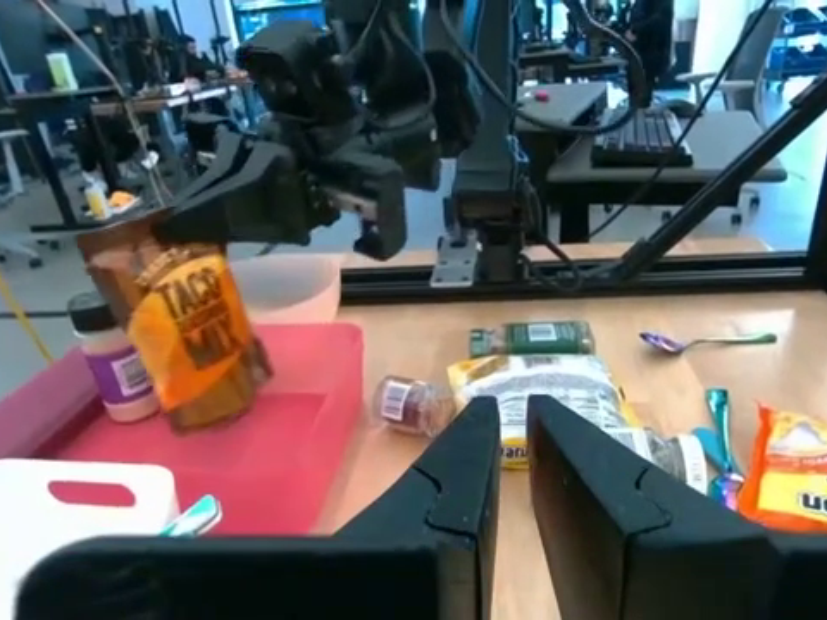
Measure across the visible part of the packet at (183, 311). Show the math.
Real size ≈ 6.0 cm
Endpoints: (131, 340), (232, 285)
Size in the image = √((232 − 131)² + (340 − 285)²) = 115 px
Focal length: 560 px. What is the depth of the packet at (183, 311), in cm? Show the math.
Depth = focal length × real size ÷ size in the image = 560 × 6.0 ÷ 115 = 29.2 cm
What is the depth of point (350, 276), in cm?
71.3
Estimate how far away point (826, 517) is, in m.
0.304
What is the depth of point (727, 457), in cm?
38.4
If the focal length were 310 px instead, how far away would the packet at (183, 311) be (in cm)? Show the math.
Depth = focal length × real size ÷ size in the image = 310 × 6.0 ÷ 115 = 16.2 cm
